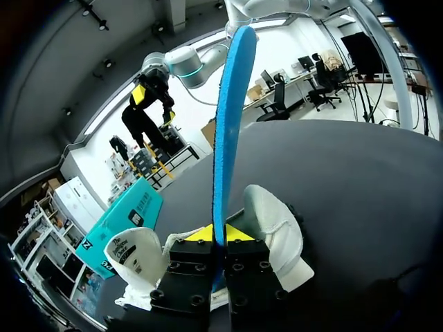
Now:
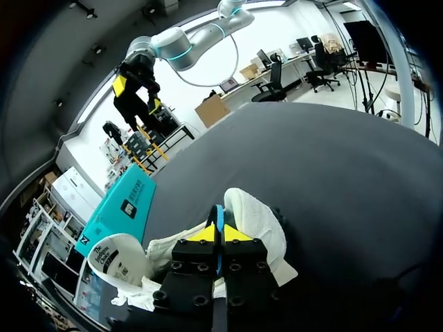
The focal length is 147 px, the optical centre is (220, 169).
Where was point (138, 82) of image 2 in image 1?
[154, 95]
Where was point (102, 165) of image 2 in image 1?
[106, 179]
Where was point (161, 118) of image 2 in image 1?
[167, 137]
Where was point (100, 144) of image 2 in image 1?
[106, 158]
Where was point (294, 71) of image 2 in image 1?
[297, 91]
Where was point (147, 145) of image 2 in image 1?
[152, 163]
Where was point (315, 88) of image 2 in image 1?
[317, 107]
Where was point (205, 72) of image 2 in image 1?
[214, 92]
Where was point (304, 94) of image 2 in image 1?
[307, 113]
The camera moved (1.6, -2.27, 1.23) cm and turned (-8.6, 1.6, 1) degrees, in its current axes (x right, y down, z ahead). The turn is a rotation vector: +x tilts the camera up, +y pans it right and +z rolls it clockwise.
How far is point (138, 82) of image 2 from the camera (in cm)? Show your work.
In image 1: (154, 95)
Lens distortion: too large to triangulate
Estimated depth ≈ 25.9 cm
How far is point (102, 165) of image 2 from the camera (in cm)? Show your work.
In image 1: (106, 179)
Lens distortion: too large to triangulate
Estimated depth ≈ 273.7 cm
